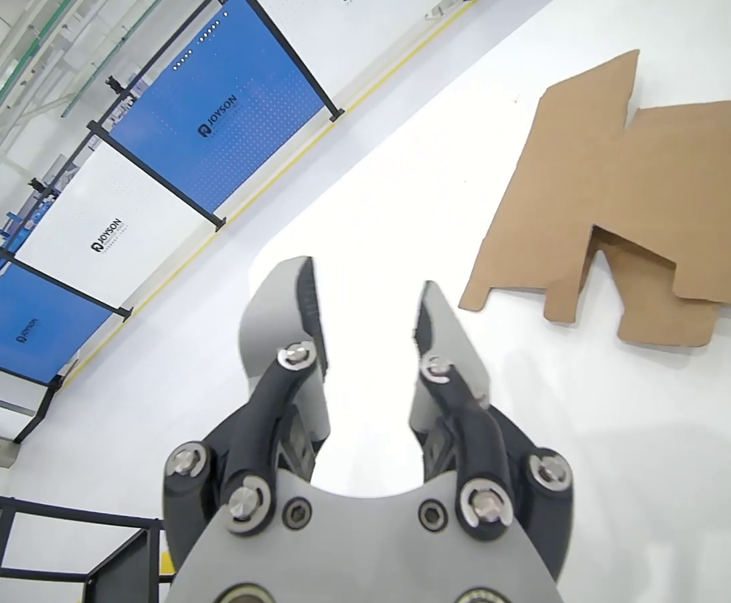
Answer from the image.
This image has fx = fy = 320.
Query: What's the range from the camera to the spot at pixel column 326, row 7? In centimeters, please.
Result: 209.1 cm
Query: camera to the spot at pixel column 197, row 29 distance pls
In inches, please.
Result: 77.8 in
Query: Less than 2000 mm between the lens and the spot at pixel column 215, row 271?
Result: no
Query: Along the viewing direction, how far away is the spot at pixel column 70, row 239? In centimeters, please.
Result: 248.3 cm
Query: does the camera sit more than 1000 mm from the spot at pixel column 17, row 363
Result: yes
